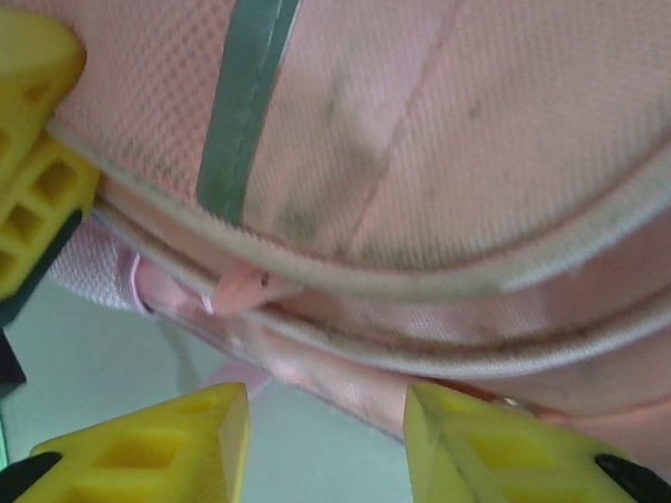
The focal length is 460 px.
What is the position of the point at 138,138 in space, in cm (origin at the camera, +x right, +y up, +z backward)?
(-4.3, 2.5, -9.8)

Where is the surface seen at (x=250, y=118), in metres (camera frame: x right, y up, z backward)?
(-0.017, 0.026, -0.090)

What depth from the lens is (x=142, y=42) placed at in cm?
9.4

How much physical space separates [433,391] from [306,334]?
4.7 centimetres

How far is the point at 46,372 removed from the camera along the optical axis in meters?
0.345

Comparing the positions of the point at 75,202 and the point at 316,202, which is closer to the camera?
the point at 316,202

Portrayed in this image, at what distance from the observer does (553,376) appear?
11.1cm

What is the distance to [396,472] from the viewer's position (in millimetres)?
215

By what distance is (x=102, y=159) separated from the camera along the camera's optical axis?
100mm

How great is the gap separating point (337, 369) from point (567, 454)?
0.076 meters

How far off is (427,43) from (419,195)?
2.7 cm

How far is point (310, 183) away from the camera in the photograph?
92 mm

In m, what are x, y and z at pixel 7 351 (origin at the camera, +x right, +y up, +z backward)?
(-0.098, -0.030, -0.133)

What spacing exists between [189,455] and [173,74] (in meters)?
0.073

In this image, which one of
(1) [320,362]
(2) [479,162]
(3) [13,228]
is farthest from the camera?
(1) [320,362]

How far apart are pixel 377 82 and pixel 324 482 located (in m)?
0.212

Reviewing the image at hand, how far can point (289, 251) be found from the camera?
0.315 ft

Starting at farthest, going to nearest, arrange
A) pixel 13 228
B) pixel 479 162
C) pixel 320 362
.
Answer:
pixel 320 362, pixel 13 228, pixel 479 162

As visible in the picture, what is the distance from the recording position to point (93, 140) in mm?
99

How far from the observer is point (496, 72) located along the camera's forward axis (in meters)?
0.078

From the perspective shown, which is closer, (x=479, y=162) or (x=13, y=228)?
(x=479, y=162)

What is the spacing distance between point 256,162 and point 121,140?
0.104 feet
